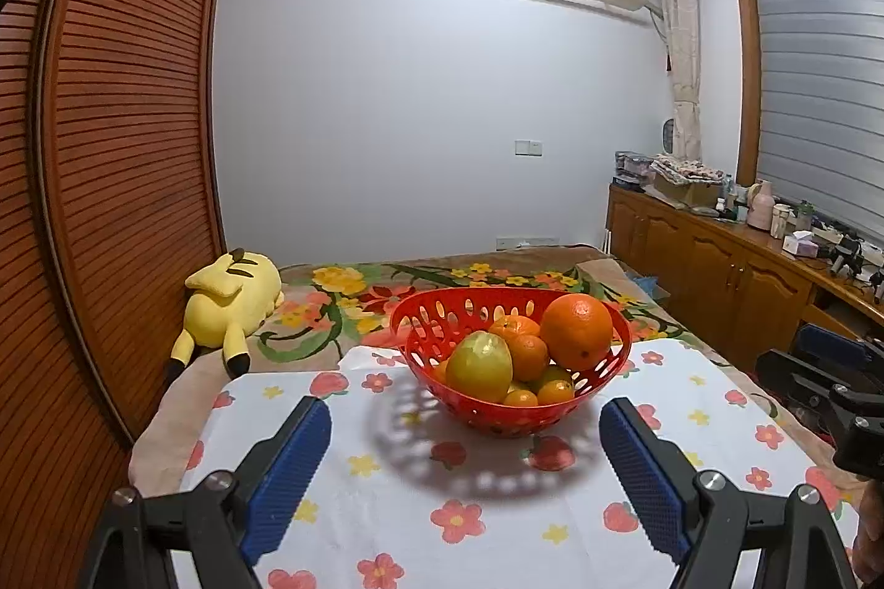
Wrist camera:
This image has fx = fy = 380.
### Distance, the yellow-green fruit at pixel (480, 366) to the red perforated basket at pixel (419, 321)? Report lengths in cm. A rough figure will do.
14

### Which one is more in the foreground, the red perforated basket at pixel (419, 321) or the flowered blanket at pixel (347, 287)?
red perforated basket

### between the flowered white cloth at pixel (407, 541) and the yellow plush toy at pixel (232, 296) which is further from camera
yellow plush toy

### Does the yellow-green fruit at pixel (480, 366) fit in 3.7 cm of space side to side? True or false?
False.

